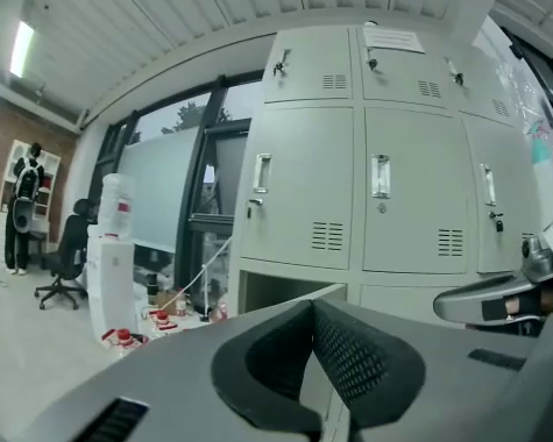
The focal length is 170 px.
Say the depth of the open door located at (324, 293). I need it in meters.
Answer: About 0.298 m
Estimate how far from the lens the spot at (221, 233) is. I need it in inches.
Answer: About 52.9 in
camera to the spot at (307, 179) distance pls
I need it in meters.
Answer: About 0.415 m
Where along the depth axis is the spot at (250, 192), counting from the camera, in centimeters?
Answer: About 46.0 cm
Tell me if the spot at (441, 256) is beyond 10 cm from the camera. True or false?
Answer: True
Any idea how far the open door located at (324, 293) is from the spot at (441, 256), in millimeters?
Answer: About 287 mm
